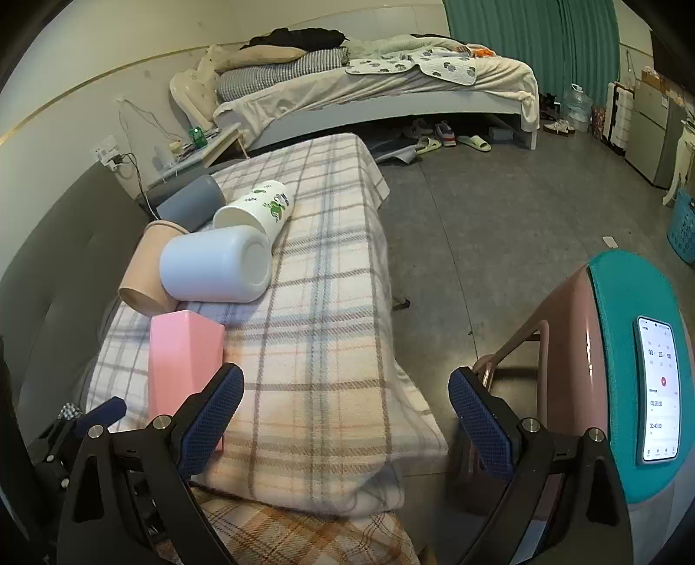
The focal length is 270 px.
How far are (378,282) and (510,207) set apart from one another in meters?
1.071

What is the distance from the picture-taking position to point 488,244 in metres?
0.881

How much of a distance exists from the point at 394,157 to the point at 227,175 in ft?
3.775

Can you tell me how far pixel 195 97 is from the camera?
1.122 meters

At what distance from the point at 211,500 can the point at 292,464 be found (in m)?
0.087

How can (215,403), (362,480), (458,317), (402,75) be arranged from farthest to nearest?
(402,75) → (458,317) → (362,480) → (215,403)

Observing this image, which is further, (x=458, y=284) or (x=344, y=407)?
(x=458, y=284)

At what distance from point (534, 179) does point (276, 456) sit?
5.074ft

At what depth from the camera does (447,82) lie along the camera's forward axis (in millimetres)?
1042

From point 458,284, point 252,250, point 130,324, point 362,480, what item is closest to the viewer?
point 362,480

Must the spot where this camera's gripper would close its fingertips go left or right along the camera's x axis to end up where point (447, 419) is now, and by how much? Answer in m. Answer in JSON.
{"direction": "right", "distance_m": 0.247}

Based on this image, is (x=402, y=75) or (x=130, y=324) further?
(x=402, y=75)

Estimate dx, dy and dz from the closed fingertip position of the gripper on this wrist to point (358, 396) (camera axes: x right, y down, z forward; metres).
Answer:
(0.006, 0.032, 0.039)

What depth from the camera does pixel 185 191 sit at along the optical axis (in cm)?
34.1

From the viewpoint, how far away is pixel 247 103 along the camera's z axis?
1210 mm

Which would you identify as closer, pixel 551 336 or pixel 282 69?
pixel 551 336

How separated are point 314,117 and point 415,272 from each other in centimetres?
108.6

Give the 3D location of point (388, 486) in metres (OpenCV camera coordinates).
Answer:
(0.039, 0.187, 0.207)

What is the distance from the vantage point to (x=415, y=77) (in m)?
1.050

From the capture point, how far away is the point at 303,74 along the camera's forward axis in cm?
117.9

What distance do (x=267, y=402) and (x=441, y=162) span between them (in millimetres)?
1498

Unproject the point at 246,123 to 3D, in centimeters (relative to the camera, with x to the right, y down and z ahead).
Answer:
(-59.3, -99.1, 127.3)

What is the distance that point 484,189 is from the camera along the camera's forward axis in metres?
1.082

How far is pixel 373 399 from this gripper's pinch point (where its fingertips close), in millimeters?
51

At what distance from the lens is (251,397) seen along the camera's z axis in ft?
0.601

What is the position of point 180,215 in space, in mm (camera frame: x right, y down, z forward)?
(-251, -115, 335)

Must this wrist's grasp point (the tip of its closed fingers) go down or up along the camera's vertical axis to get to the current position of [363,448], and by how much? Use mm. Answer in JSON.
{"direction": "down", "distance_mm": 60}
